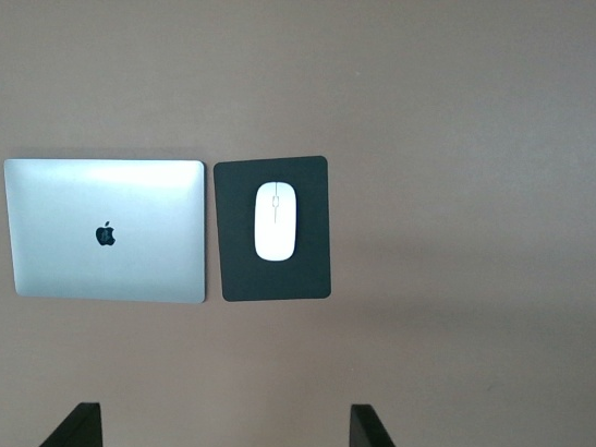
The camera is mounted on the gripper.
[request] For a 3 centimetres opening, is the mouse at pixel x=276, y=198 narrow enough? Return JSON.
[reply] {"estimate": false}
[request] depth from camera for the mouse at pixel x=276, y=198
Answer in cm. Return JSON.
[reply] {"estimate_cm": 59.6}
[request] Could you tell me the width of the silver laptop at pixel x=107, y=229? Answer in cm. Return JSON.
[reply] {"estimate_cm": 20.8}
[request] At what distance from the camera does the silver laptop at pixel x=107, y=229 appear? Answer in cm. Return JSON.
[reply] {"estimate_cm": 63.3}
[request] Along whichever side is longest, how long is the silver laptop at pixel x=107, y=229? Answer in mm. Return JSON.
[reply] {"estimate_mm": 303}
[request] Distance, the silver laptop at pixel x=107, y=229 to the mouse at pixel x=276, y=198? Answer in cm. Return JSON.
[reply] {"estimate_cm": 25.7}
